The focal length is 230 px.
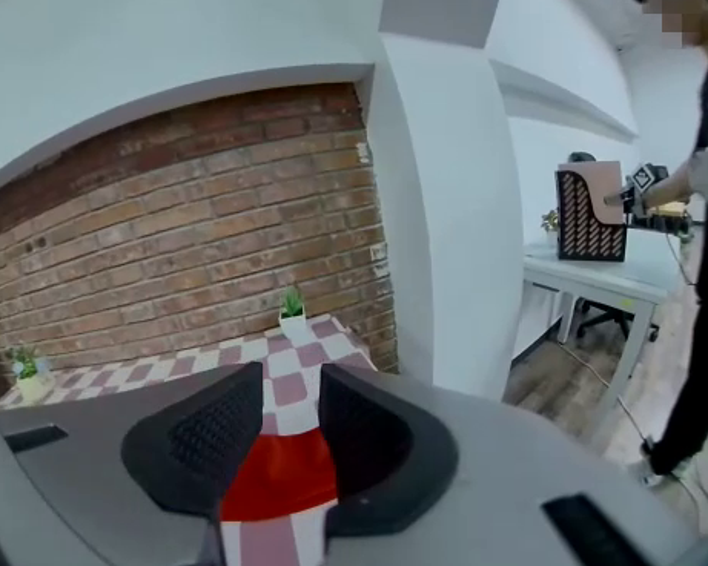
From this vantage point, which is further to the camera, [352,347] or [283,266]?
[283,266]

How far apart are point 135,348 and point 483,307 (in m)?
1.067

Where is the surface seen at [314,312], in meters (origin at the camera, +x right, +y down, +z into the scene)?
(-0.119, 0.091, 0.706)

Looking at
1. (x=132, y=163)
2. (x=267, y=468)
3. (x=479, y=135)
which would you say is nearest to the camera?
(x=267, y=468)

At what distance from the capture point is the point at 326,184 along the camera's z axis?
62.0cm

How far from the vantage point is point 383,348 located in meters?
0.856

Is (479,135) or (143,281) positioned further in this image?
(479,135)

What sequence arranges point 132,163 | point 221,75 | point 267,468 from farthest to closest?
point 132,163 > point 221,75 > point 267,468

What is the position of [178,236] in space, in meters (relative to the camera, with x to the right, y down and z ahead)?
(-0.454, -0.114, 0.489)

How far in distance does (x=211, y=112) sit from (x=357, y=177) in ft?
1.492

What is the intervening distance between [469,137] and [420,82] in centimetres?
19.3

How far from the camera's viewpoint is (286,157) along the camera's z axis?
0.553 metres

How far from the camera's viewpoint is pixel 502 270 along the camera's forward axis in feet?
2.329

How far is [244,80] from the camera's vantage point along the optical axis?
37.2cm

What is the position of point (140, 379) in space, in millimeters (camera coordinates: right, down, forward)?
(-531, 279, 429)

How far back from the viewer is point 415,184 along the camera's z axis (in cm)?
54.0

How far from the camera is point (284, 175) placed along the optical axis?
565 millimetres

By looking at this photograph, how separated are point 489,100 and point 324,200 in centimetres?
58.2

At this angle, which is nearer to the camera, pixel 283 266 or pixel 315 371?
pixel 315 371

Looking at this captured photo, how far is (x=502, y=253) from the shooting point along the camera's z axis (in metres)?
0.691

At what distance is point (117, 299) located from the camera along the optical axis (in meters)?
0.448

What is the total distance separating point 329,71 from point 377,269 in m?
0.583

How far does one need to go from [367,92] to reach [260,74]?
306 millimetres
